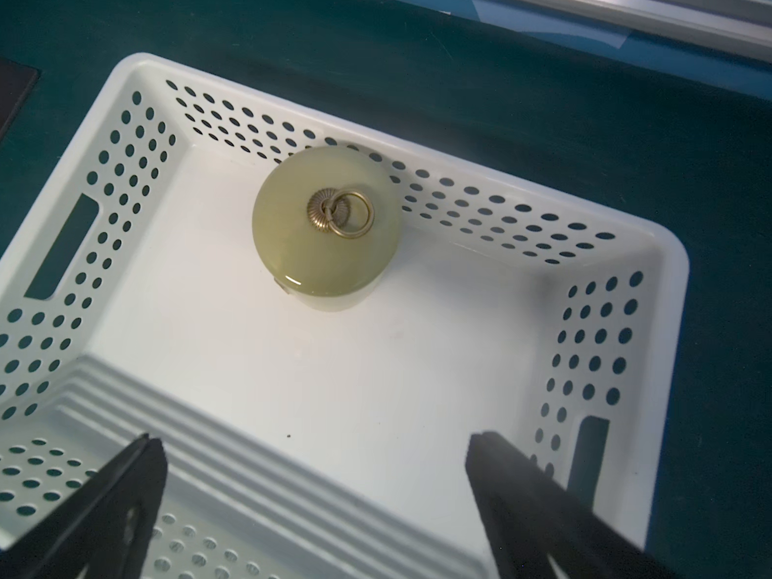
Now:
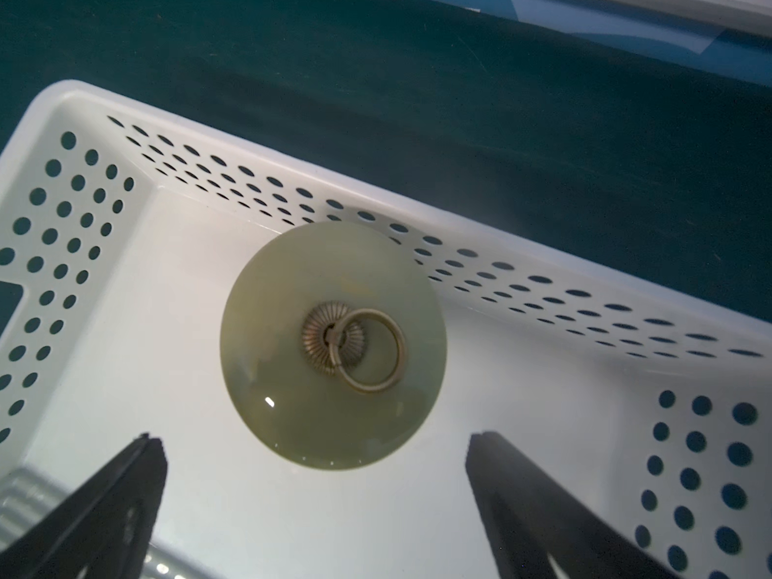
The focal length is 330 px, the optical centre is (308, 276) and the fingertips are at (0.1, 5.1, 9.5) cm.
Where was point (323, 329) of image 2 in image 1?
[321, 203]
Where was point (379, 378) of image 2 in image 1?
[356, 229]
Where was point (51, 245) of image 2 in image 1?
[119, 176]
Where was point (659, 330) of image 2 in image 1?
[575, 234]
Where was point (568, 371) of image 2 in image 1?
[501, 286]
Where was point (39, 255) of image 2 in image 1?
[111, 183]
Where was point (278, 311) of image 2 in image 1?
[291, 198]
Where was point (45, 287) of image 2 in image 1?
[113, 209]
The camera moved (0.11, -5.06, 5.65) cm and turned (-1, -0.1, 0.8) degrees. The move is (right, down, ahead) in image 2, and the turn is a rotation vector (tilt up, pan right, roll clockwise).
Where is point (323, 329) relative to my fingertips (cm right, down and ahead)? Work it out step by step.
Same point in image 1: (321, 203)
Lens distortion: small, but non-square pixels can throw off triangulation
Depth by eye: about 10.4 cm
Right of the camera = (x - centre x) * depth / focal length = (323 - 308) * 10.4 / 330 = 0.5 cm
Down from the camera = (y - centre y) * depth / focal length = (329 - 276) * 10.4 / 330 = 1.7 cm
Offset = (right, down, depth) - fingertips = (0.5, 1.7, 10.4) - (0.1, 5.1, 9.5) = (0.4, -3.4, 0.9) cm
Would closing now pinch that exact spot? no
